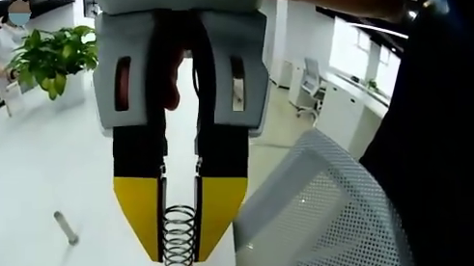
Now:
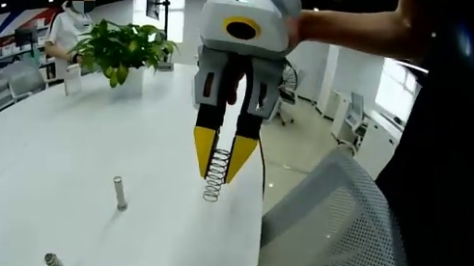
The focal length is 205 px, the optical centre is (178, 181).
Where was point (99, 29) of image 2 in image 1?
[32, 40]
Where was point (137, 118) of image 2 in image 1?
[80, 128]
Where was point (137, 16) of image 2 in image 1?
[77, 19]
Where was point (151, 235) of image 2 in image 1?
out of view
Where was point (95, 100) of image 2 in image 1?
[38, 117]
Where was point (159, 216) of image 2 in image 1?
[115, 243]
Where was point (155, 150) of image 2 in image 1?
[102, 163]
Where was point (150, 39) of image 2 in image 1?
[84, 41]
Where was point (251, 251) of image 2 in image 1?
[226, 263]
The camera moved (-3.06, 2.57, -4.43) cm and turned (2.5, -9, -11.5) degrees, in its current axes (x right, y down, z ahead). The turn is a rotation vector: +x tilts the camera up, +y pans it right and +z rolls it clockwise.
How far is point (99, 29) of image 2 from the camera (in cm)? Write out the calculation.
Match in image 1: (32, 40)
Lens distortion: too large to triangulate
Estimated depth: about 57.2 cm
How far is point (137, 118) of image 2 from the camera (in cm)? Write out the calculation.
Match in image 1: (80, 128)
Lens distortion: too large to triangulate
Estimated depth: about 58.4 cm
